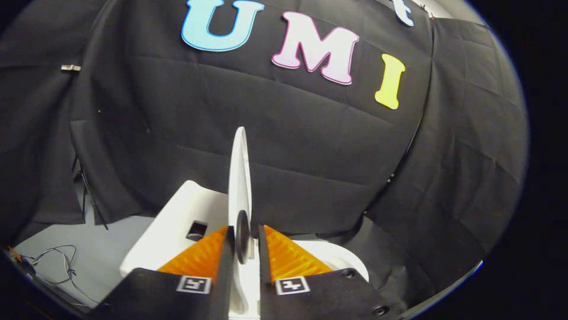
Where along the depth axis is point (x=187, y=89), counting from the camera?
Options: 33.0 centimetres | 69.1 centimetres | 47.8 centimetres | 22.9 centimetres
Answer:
69.1 centimetres
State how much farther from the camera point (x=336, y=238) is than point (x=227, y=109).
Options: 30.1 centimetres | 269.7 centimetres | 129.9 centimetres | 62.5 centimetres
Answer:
62.5 centimetres
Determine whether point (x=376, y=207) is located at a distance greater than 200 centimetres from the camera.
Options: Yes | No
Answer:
No
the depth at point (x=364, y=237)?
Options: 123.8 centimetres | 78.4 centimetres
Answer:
123.8 centimetres
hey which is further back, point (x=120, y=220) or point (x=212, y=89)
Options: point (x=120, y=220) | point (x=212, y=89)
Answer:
point (x=120, y=220)
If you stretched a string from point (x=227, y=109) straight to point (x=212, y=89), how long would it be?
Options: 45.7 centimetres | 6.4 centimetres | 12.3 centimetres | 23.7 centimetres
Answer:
12.3 centimetres
